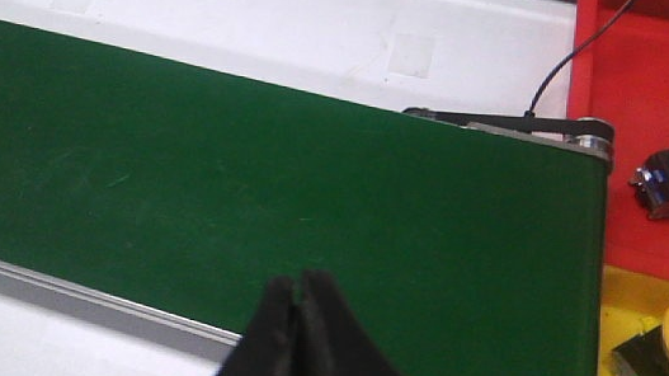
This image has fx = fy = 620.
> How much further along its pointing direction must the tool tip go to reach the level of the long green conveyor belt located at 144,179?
8.5 inches
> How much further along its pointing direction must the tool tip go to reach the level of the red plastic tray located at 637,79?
13.2 inches
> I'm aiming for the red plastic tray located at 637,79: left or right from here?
right
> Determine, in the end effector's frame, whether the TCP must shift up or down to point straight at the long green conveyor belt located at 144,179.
down
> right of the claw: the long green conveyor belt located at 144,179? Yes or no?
no
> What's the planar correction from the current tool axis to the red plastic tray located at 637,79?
9.6 inches to the right, 1.4 inches down
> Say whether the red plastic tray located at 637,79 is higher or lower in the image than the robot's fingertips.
higher
